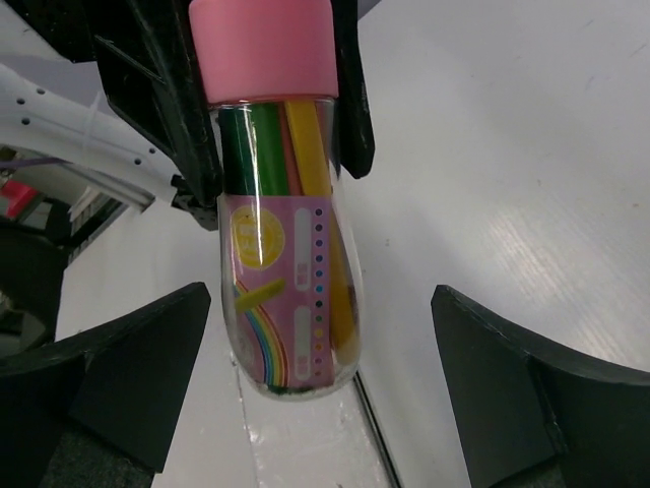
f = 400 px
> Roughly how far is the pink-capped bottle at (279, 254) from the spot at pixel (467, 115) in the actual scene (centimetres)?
39.4 cm.
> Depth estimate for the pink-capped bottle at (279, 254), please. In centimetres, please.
11.8 cm.
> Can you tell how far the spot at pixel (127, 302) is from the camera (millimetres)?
699 mm.
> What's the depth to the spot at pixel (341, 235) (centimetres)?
12.2 cm.
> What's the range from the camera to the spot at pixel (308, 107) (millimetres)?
112 mm.
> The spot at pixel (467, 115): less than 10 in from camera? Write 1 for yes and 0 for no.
0
